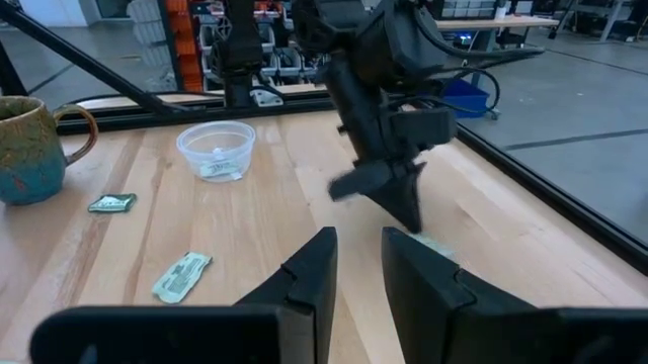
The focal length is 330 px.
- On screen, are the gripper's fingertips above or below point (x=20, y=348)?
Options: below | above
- above
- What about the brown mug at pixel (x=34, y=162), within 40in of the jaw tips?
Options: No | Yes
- Yes
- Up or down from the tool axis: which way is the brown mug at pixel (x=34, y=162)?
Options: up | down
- down
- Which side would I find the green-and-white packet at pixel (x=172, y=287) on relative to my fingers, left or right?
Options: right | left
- left
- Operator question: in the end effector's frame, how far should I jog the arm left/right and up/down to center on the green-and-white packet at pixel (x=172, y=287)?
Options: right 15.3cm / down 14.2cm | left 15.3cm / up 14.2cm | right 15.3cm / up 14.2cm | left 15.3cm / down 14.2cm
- left 15.3cm / down 14.2cm
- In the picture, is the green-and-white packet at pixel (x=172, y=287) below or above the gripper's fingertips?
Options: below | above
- below
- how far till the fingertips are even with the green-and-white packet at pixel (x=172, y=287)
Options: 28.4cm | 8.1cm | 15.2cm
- 15.2cm
